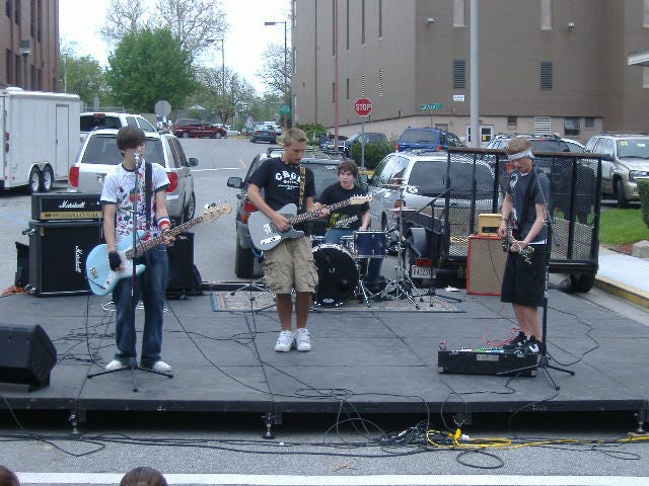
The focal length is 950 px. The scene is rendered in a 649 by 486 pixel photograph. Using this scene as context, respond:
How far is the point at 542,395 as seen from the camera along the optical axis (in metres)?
7.12

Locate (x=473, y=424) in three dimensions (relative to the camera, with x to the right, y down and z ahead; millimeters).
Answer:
(1124, 1377, 7207)

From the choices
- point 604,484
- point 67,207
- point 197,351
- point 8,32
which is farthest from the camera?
point 8,32

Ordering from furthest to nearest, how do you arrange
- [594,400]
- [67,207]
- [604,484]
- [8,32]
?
[8,32] → [67,207] → [594,400] → [604,484]

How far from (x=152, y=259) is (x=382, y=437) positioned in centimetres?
227

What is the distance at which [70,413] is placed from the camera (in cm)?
681

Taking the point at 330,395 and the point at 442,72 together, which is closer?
the point at 330,395

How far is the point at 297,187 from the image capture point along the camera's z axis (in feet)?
27.5

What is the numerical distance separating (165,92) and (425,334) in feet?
195

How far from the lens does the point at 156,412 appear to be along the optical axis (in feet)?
23.9

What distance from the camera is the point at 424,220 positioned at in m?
13.5

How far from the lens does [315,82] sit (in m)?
71.8

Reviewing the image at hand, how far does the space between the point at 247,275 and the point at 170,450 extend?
7109mm

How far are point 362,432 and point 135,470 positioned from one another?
11.8 feet

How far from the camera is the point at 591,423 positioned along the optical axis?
7.35m

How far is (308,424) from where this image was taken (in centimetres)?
716

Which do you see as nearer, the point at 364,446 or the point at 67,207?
the point at 364,446

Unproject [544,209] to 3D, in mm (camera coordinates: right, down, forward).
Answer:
(1797, -278, 7801)

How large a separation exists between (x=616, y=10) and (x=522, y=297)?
1713 inches

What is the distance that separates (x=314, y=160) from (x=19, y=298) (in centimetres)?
495

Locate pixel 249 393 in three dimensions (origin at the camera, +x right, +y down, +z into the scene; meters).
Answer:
(-0.54, 1.10, 6.96)

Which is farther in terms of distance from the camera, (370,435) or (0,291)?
(0,291)

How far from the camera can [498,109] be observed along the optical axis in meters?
48.8
